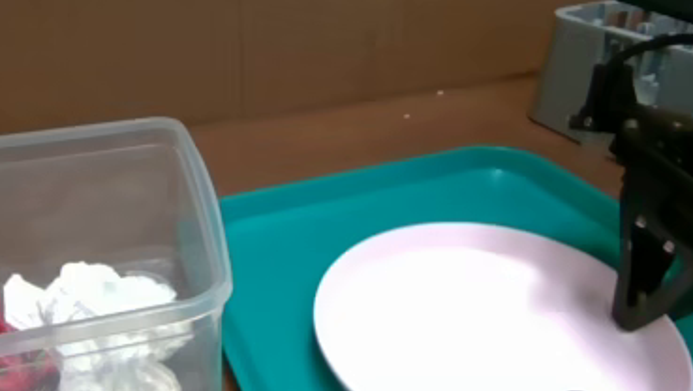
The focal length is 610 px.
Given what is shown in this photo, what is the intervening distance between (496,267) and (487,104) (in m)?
0.313

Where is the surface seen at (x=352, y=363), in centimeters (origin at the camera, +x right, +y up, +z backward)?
(0.2, -9.0, -32.8)

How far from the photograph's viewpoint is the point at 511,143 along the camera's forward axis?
1.929ft

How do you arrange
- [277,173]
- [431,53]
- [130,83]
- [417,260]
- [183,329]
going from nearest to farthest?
1. [183,329]
2. [417,260]
3. [277,173]
4. [130,83]
5. [431,53]

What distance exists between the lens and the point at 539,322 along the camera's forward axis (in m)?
0.357

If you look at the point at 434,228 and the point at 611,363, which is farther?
the point at 434,228

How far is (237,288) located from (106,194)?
101 mm

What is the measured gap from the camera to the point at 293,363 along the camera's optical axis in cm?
32.9

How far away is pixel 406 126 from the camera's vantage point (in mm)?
616

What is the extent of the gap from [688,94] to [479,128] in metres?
0.173

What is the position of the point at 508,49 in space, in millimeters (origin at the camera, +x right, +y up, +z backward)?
(177, 162, -715)

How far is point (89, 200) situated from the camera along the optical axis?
0.354 meters

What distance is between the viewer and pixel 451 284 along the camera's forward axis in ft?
1.275

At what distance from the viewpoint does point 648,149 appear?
31.3 centimetres

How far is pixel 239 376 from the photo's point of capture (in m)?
0.302

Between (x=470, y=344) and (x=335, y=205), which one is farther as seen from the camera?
(x=335, y=205)

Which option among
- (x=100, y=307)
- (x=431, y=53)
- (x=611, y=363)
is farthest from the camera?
(x=431, y=53)

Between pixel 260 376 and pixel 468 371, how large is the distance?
0.108 meters

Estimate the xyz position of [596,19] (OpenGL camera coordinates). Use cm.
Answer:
(23.6, 16.8, -62.4)

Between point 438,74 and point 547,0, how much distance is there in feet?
0.471

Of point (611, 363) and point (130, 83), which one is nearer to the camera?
point (611, 363)

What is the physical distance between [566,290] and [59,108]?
45.5 cm

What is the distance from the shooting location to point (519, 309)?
1.208 feet
